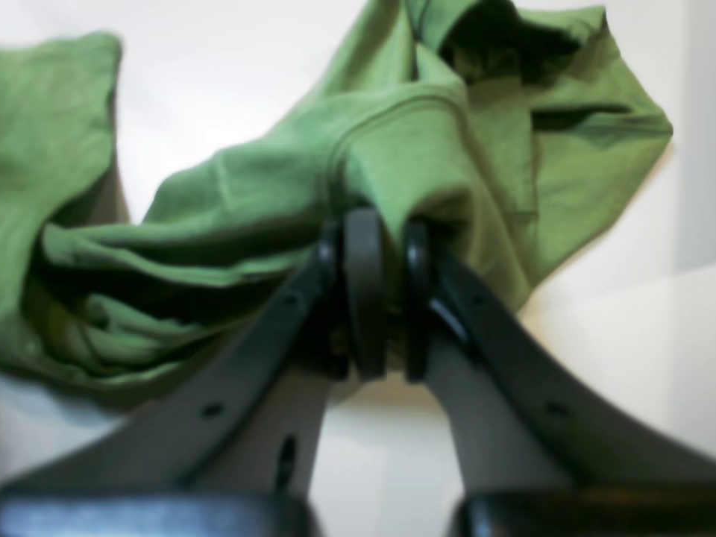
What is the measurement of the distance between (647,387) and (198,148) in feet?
0.928

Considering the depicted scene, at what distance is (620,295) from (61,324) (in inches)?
11.02

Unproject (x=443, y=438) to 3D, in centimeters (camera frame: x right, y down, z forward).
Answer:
(4.3, 8.4, 20.1)

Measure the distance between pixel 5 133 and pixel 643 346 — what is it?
363mm

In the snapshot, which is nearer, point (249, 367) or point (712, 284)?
point (249, 367)

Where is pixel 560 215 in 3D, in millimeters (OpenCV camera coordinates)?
(111, -29, 215)

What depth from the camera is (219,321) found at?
0.631 ft

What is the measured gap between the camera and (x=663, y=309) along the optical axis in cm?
21.4

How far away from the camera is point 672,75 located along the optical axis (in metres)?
0.253

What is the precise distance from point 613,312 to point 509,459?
0.194 metres

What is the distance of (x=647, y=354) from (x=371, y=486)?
0.527ft

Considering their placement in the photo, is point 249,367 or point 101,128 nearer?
point 249,367

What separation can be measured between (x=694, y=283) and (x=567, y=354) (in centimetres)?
8.8

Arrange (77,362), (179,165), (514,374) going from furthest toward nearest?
(179,165) > (77,362) > (514,374)

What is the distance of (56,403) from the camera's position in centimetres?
20.7

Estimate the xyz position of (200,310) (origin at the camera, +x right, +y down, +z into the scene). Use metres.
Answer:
(-0.072, 0.019, 0.194)

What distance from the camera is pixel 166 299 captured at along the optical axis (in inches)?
7.75

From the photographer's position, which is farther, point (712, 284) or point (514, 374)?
point (712, 284)

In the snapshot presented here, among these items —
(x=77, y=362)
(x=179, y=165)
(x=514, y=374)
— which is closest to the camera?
(x=514, y=374)

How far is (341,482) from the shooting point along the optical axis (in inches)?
7.81

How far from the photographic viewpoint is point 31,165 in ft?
0.736

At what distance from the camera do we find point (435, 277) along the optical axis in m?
0.093

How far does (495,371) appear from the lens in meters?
0.063
